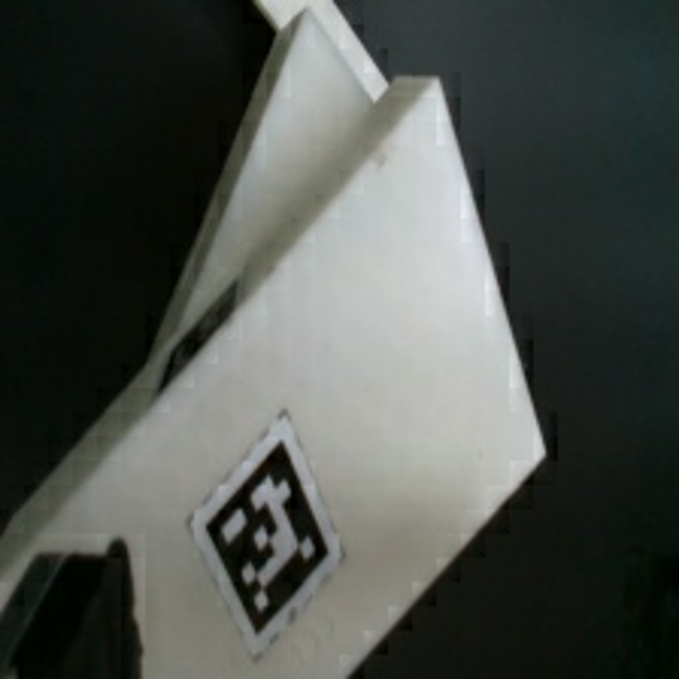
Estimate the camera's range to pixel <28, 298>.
24.2 centimeters
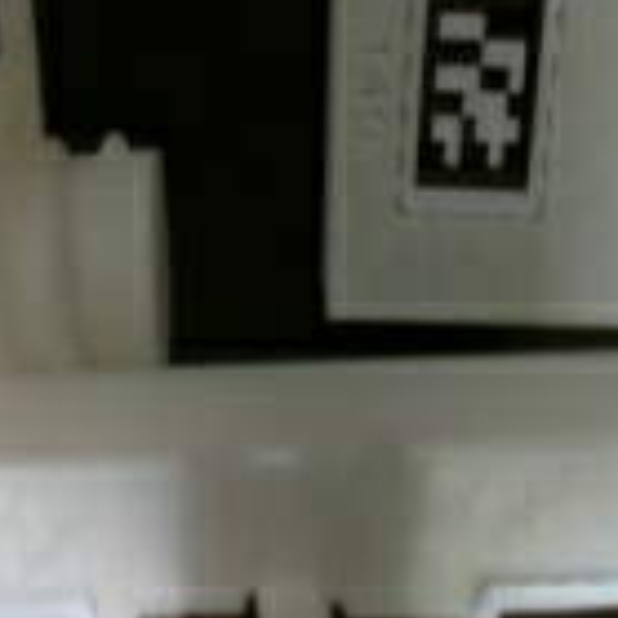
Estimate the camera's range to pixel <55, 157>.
10.1 centimeters
